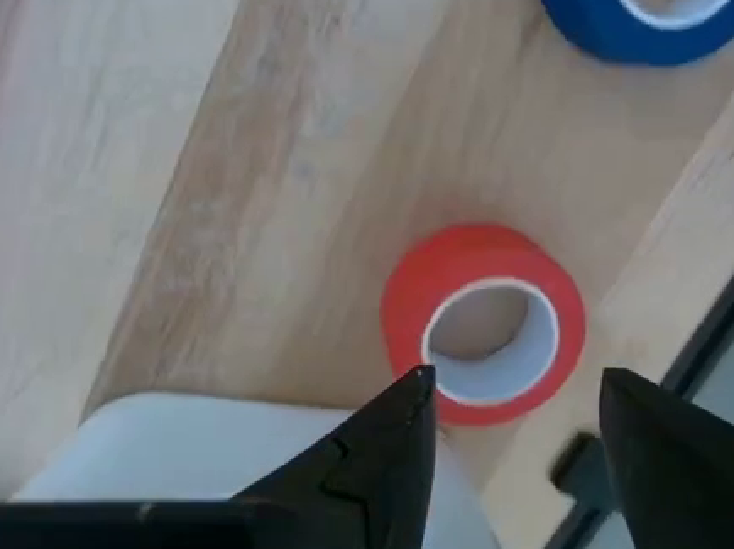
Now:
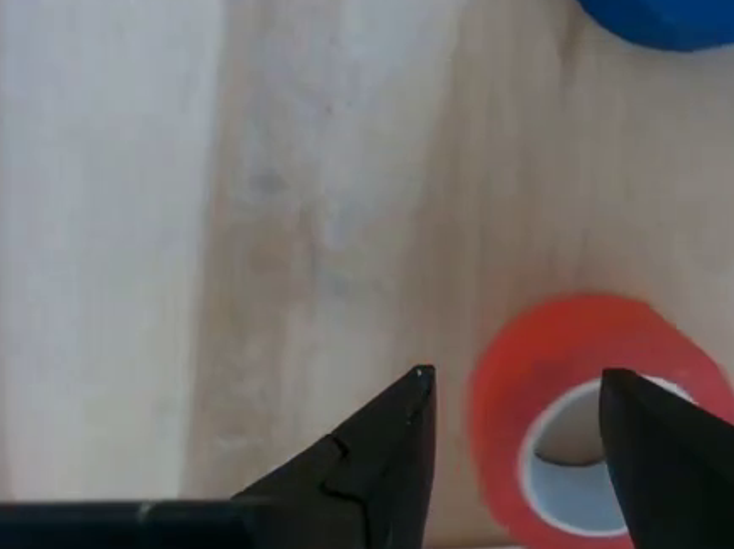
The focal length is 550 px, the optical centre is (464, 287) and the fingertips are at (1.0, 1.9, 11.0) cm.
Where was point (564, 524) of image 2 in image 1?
[457, 397]
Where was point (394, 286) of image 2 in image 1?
[353, 181]
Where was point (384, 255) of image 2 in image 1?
[350, 154]
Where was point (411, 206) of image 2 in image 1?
[384, 120]
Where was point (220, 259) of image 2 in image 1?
[214, 120]
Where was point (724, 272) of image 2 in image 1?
[593, 233]
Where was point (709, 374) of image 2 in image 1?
[575, 306]
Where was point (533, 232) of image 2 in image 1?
[469, 166]
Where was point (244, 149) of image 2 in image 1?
[261, 33]
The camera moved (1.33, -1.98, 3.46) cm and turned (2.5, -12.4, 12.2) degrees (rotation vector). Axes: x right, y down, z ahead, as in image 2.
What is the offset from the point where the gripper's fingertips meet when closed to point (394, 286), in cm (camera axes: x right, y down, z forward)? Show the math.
Same point in image 1: (353, 181)
Lens distortion: small
Corrected for the turn = (353, 181) rotated by (-2.5, 12.4, -12.2) degrees = (456, 220)
Disparity in y = 220 - 286 = -66 px
Pixels from centre = 220 - 287 = -67 px
Depth = (focal length * move down - pixels from centre * move ahead) / disparity = (550 * (-1.98) - (-67) * 3.46) / (-66) = (-1089 - (-231.82)) / (-66) = -857.18 / (-66) = 13.0 cm
Right of the camera = (x - centre x) * depth / focal length = (394 - 464) * 13.0 / 550 = -1.7 cm
Down from the camera = (y - centre y) * depth / focal length = (286 - 287) * 13.0 / 550 = 0.0 cm
From the fingertips = (right, down, depth) - fingertips = (-1.7, 0.0, 13.0) - (1.0, 1.9, 11.0) = (-2.7, -1.9, 2.0) cm
Between the fingers? no
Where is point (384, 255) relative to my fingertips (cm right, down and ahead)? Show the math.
Same point in image 1: (350, 154)
Lens distortion: small
Corrected for the turn = (350, 154) rotated by (-2.5, 12.4, -12.2) degrees = (448, 196)
Disparity in x = 448 - 384 = 64 px
Pixels from centre = 448 - 464 = -16 px
Depth = (focal length * move right - pixels from centre * move ahead) / disparity = (550 * 1.33 - (-16) * 3.46) / 64 = (731.5 - (-55.36)) / 64 = 786.86 / 64 = 12.3 cm
Right of the camera = (x - centre x) * depth / focal length = (384 - 464) * 12.3 / 550 = -1.8 cm
Down from the camera = (y - centre y) * depth / focal length = (255 - 287) * 12.3 / 550 = -0.7 cm
From the fingertips = (right, down, depth) - fingertips = (-1.8, -0.7, 12.3) - (1.0, 1.9, 11.0) = (-2.8, -2.6, 1.3) cm
Between the fingers? no
